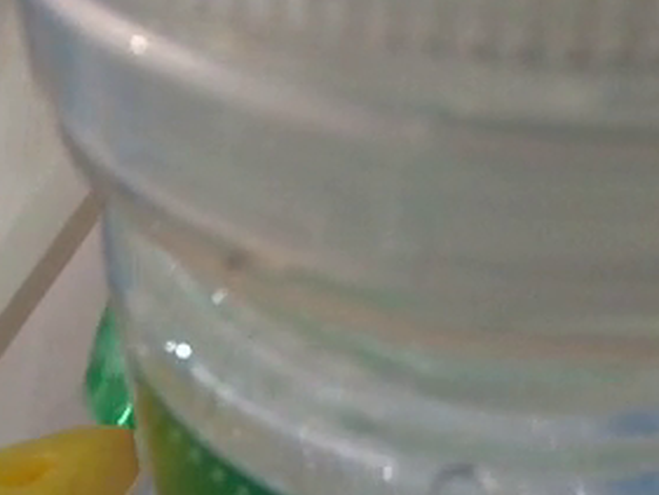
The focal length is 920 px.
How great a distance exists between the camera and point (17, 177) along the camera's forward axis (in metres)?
0.80

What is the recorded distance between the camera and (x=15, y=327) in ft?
2.58

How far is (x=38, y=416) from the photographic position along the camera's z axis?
687mm

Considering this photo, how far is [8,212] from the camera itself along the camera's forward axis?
2.622ft

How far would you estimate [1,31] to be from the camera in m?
0.76

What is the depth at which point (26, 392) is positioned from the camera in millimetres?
707

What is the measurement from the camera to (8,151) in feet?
2.58
